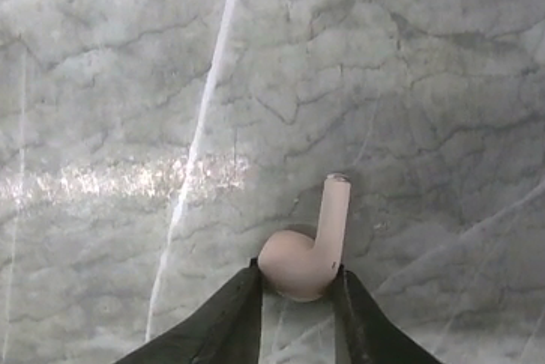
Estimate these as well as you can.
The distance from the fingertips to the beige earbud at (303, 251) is 0.4 in.
